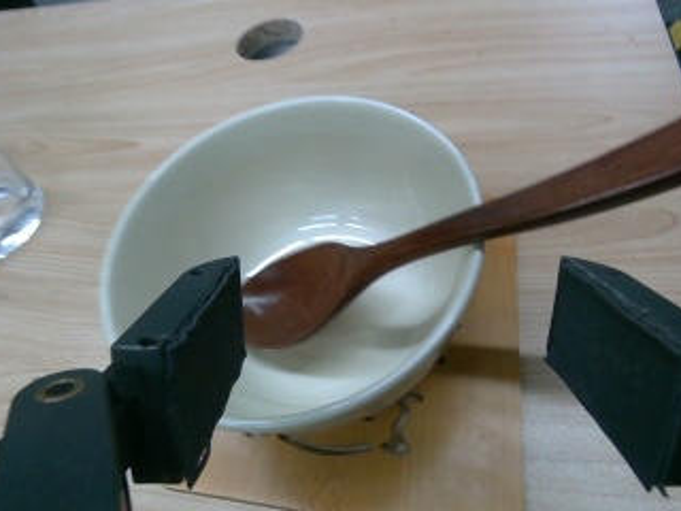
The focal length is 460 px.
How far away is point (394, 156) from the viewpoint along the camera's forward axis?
0.565 feet

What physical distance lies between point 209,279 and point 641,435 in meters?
0.08

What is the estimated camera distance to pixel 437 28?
0.30 m

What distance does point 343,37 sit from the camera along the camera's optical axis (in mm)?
315

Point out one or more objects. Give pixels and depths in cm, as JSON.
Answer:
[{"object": "brown wooden spoon", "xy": [503, 207], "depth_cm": 12.1}]

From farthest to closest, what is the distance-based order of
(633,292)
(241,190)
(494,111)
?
(494,111) > (241,190) > (633,292)

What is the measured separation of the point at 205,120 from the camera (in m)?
0.30

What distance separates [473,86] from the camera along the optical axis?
262mm

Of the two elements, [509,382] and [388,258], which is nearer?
[388,258]

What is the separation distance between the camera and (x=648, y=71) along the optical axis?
0.24 meters

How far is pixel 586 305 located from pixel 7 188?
28.8 cm

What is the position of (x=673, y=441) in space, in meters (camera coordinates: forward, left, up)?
(0.064, -0.048, -0.027)

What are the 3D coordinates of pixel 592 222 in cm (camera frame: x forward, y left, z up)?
(20.0, -11.1, 1.5)

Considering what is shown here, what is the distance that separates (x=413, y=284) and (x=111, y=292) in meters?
0.11

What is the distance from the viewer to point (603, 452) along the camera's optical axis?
0.498ft

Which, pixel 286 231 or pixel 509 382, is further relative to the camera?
pixel 286 231

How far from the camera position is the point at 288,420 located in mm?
111

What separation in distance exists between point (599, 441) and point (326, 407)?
104mm
